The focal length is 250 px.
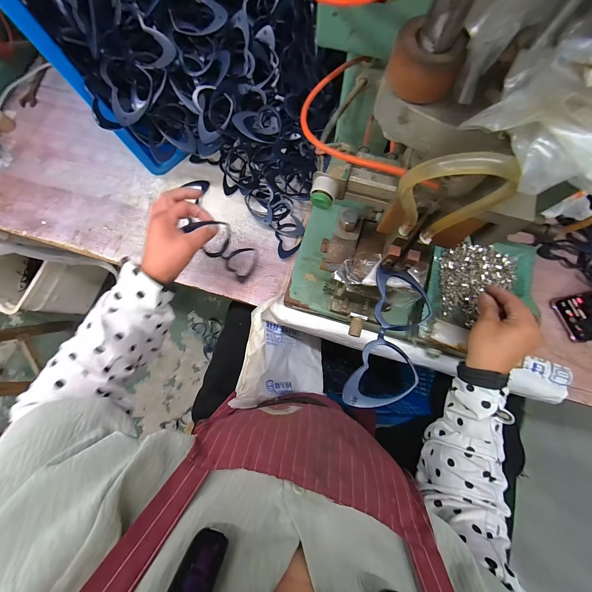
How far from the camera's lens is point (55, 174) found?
0.53m

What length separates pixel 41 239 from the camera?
503 millimetres

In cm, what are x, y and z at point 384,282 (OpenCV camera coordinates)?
(9.4, -1.4, 27.0)

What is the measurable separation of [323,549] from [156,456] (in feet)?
0.50

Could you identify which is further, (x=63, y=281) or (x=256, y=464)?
(x=63, y=281)

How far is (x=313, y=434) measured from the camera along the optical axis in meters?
0.28

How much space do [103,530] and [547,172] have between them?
0.30 meters

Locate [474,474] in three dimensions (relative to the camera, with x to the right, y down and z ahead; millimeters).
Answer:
(218, 218, 310)

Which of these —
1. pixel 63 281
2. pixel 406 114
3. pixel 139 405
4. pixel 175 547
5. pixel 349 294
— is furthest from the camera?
pixel 139 405

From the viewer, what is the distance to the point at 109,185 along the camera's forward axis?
20.51 inches

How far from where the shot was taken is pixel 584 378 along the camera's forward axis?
1.401 feet

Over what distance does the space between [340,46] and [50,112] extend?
2.413 ft

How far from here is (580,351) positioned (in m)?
0.44

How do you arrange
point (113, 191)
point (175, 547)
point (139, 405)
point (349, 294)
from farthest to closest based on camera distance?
point (139, 405)
point (113, 191)
point (349, 294)
point (175, 547)

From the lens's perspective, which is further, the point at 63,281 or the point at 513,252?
the point at 63,281

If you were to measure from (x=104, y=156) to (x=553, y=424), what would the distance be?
152.1 cm

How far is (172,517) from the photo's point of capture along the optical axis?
183 millimetres

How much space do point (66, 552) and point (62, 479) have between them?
0.06 meters

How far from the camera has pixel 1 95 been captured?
555 mm

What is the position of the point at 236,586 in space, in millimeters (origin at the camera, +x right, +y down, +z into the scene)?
(-37, 180, 158)

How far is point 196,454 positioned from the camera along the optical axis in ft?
0.77

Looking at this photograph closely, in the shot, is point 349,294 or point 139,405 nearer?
point 349,294

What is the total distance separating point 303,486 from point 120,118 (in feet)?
1.61
